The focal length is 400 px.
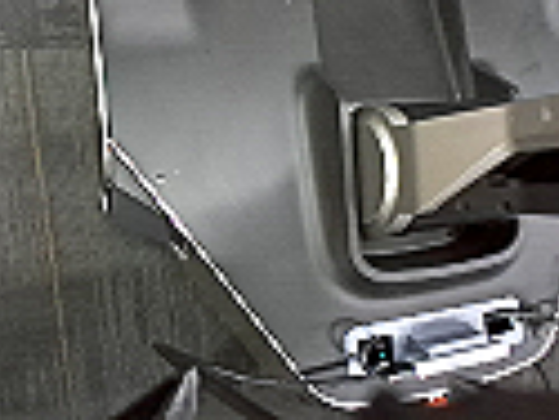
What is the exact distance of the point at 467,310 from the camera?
468mm

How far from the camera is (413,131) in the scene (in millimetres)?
337

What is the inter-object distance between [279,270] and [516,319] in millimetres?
297

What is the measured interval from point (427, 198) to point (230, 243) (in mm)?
182

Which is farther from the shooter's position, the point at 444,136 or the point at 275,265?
the point at 275,265

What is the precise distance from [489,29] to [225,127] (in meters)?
0.353

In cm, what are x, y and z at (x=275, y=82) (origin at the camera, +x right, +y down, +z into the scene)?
(-0.5, -13.0, 41.5)

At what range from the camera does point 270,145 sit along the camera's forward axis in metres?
0.410

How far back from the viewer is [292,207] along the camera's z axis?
0.414m

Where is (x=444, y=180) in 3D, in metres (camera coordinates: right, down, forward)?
(0.124, -0.022, 0.316)

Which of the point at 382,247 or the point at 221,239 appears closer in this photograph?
the point at 221,239

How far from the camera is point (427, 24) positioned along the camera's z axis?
0.519m

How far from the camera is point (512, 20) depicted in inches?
20.46

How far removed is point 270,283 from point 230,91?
0.196 metres

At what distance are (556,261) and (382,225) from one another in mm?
281

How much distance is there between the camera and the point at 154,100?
376mm

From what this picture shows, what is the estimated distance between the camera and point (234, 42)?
403mm

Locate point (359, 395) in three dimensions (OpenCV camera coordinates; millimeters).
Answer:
(83, 192, 418)

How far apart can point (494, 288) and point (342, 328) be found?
195mm

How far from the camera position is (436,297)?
1.490 ft
